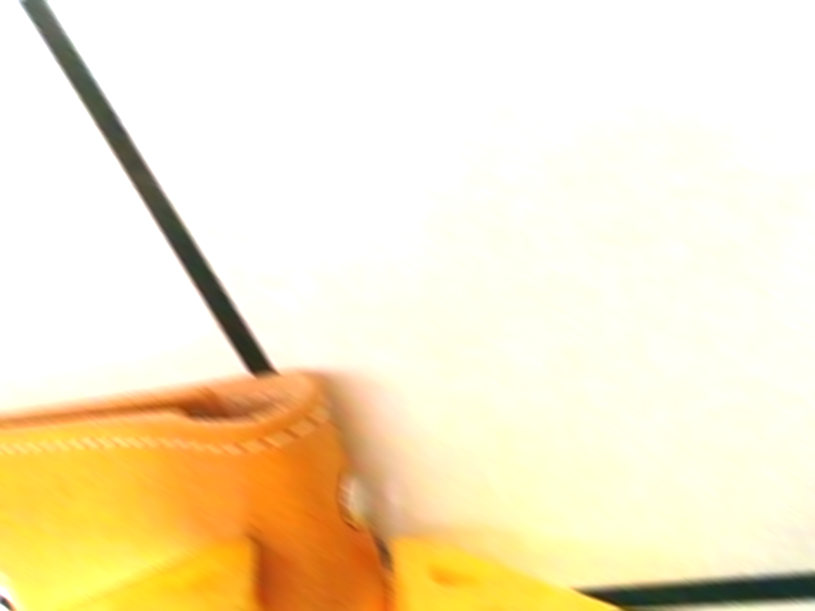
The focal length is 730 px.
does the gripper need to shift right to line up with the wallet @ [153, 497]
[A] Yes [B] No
B
